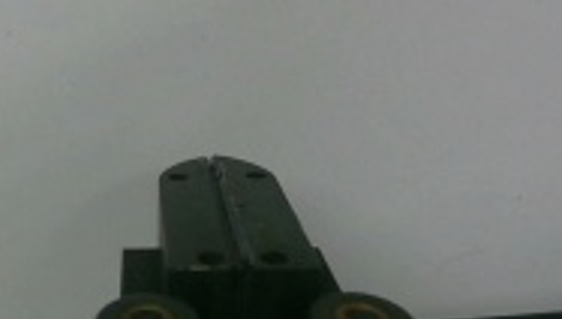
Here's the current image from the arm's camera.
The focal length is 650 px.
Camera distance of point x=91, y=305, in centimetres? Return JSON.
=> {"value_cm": 10.5}
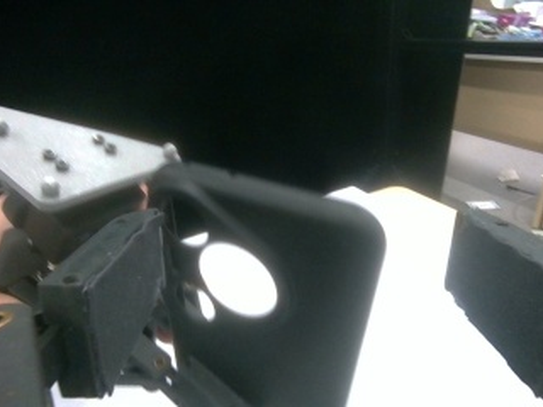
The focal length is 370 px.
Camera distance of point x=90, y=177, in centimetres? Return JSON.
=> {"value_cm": 14.8}
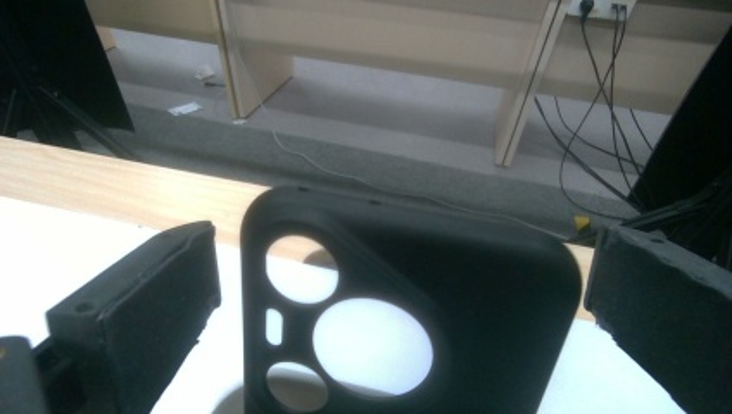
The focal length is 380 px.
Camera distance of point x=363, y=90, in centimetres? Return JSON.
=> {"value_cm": 208.5}
